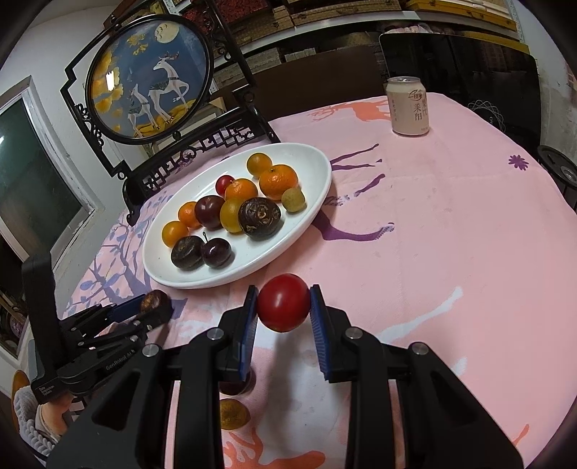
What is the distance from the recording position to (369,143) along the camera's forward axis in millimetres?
298

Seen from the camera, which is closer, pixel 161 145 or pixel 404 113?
pixel 404 113

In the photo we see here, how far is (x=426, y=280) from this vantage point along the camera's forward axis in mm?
139

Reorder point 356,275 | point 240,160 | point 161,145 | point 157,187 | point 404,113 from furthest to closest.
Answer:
point 161,145, point 157,187, point 240,160, point 404,113, point 356,275

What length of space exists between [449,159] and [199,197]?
37.4cm

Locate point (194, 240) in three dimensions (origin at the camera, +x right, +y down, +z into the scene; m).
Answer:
(-0.098, 0.005, 0.225)

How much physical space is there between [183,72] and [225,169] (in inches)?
10.04

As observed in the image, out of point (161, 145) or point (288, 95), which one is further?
point (161, 145)

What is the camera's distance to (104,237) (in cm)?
101.6

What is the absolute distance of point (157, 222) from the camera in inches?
11.44

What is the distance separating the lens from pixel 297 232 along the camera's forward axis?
17.6 centimetres

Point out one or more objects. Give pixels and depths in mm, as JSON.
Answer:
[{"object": "red tomato", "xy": [284, 302], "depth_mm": 112}, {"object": "white plate", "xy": [317, 158], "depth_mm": 254}]

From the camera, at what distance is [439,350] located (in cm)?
10.2

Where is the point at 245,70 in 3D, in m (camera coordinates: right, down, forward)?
(-0.083, -0.340, 0.358)

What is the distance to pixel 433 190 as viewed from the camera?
19.1cm

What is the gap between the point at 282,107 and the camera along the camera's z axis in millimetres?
1014

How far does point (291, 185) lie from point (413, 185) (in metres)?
0.136

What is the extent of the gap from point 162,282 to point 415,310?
0.213 metres
